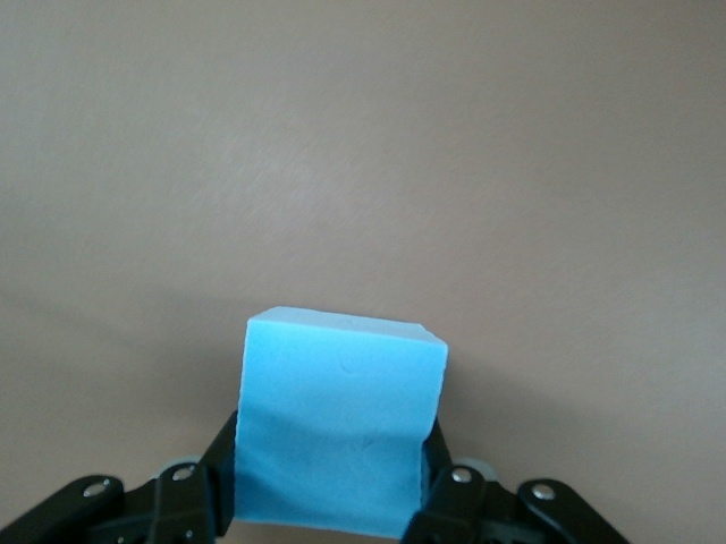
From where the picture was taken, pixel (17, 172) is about 7.3in away.
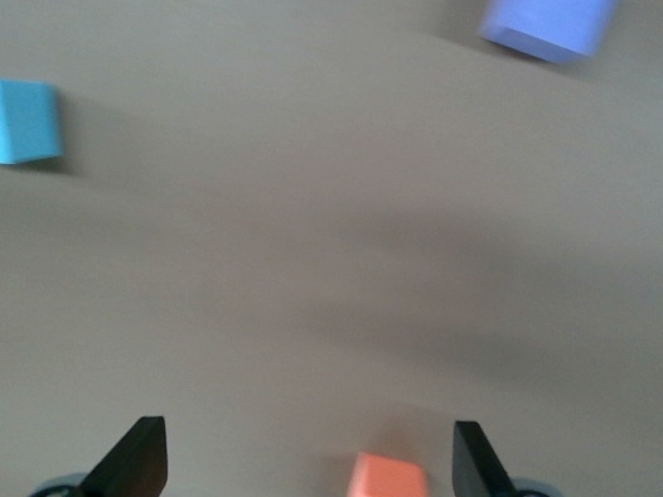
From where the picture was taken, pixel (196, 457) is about 19.8in away.
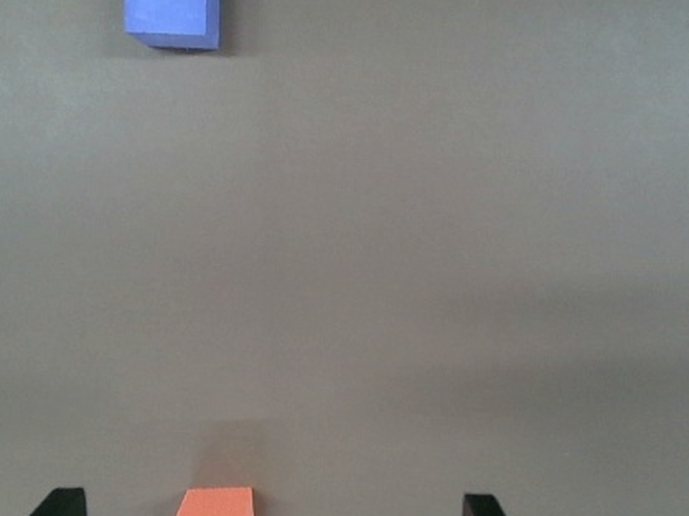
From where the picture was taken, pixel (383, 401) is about 22.7in away.
